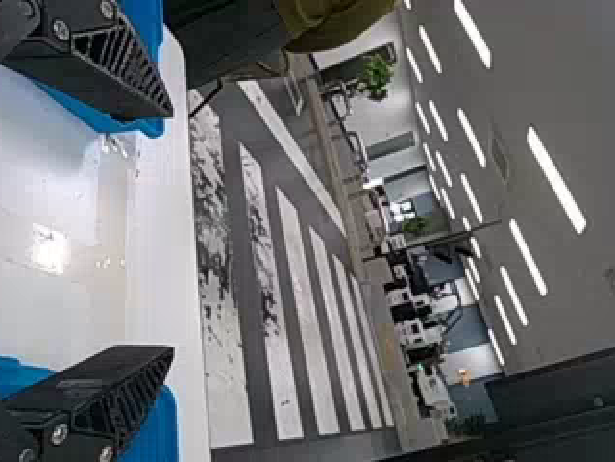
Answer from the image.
Depth to the spot at pixel (245, 135), please. Reply in plain English.
About 3.68 m from the camera.
Ranking the spot at pixel (91, 258) and the spot at pixel (539, 29) by distance from the camera, which comes out farther? Reply in plain English.
That's the spot at pixel (539, 29).
Work out how far the spot at pixel (204, 316) is from the camera's viewpoint. Reply in plain English.
It's about 2.11 m away.
How much distance separates the camera from the spot at pixel (227, 56)? Reply in plain English.
Roughly 1.58 m from the viewpoint.
So how far is the spot at pixel (91, 258) from the spot at pixel (181, 405)? Reply in plain English.
That's roughly 0.21 m.
Say which is more distant from the camera: the spot at pixel (418, 58) or the spot at pixel (181, 405). Reply in plain English.
The spot at pixel (418, 58).
